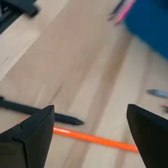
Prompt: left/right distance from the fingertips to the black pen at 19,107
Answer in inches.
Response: Left by 3.1 in

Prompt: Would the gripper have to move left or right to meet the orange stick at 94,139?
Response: Right

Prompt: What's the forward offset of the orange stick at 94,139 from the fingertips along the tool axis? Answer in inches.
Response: 2.3 in

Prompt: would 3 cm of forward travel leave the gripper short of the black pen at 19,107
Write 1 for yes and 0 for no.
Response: 1

